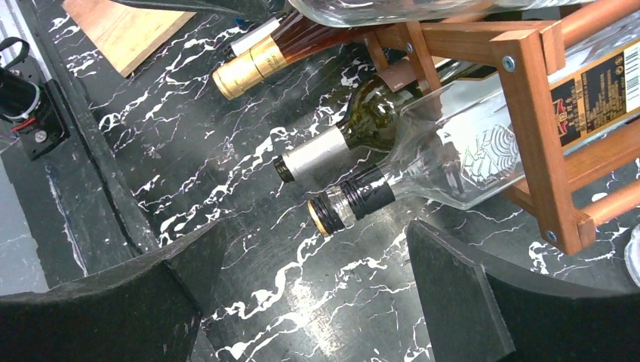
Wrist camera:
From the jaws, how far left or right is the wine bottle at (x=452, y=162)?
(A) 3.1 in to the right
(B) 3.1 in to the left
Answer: A
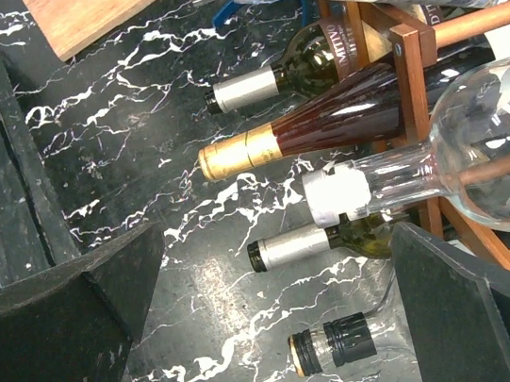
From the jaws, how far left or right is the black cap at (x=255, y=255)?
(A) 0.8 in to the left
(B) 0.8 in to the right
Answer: A
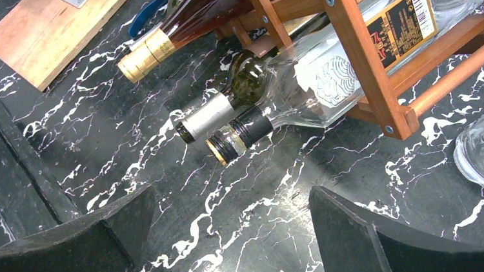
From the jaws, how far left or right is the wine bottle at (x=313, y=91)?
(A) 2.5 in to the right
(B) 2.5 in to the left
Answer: A
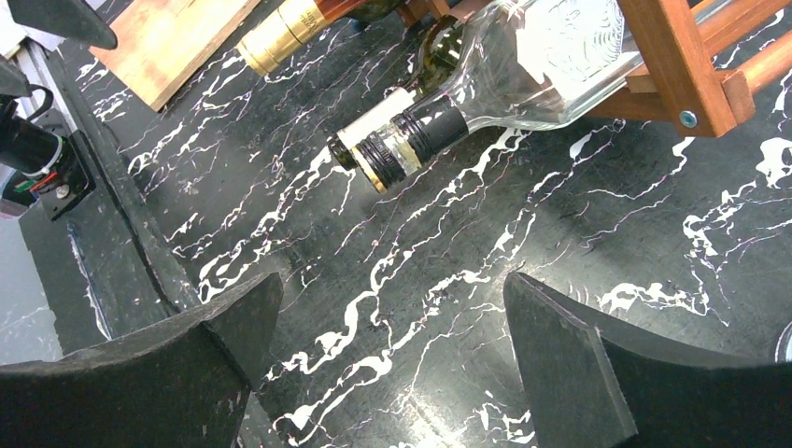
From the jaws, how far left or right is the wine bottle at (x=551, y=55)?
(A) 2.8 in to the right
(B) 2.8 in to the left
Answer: A
